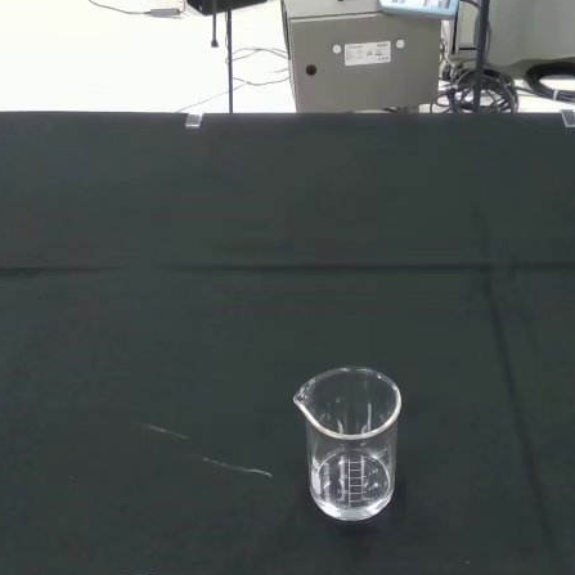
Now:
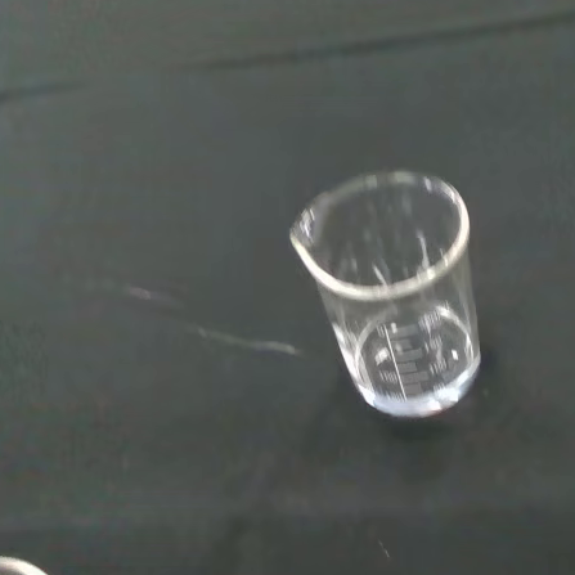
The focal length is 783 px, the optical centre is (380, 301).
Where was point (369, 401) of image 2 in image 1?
[322, 509]
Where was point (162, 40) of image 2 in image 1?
[166, 243]
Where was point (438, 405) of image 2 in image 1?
[365, 514]
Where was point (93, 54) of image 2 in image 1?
[111, 247]
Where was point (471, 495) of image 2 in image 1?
[388, 570]
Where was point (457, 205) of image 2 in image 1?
[395, 390]
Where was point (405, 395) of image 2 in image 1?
[348, 504]
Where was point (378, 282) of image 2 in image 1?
[339, 430]
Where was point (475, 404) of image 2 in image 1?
[389, 515]
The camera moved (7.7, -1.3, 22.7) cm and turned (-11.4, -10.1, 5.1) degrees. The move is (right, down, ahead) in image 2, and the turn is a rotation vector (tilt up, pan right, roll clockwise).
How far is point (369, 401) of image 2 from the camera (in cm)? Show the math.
Match in image 1: (322, 509)
Lens distortion: small
With the camera's turn undone = (322, 509) rotated by (11.4, 10.1, -5.1) degrees = (472, 347)
Parallax in x = 472 - 369 = 103 px
Pixels from centre = 472 - 380 = 92 px
Depth = (focal length × move right - pixels from centre × move ahead) / parallax = (783 × 7.7 - 92 × 22.7) / 103 = (6029.1 - 2088.4) / 103 = 3940.7 / 103 = 38.3 cm
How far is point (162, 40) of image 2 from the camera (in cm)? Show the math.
Match in image 1: (166, 243)
Lens distortion: small
With the camera's turn undone = (166, 243) rotated by (11.4, 10.1, -5.1) degrees = (293, 100)
Parallax in x = 293 - 162 = 131 px
Pixels from centre = 293 - 380 = -87 px
Depth = (focal length × move right - pixels from centre × move ahead) / parallax = (783 × 7.7 - (-87) × 22.7) / 131 = (6029.1 - (-1974.9)) / 131 = 8004 / 131 = 61.1 cm
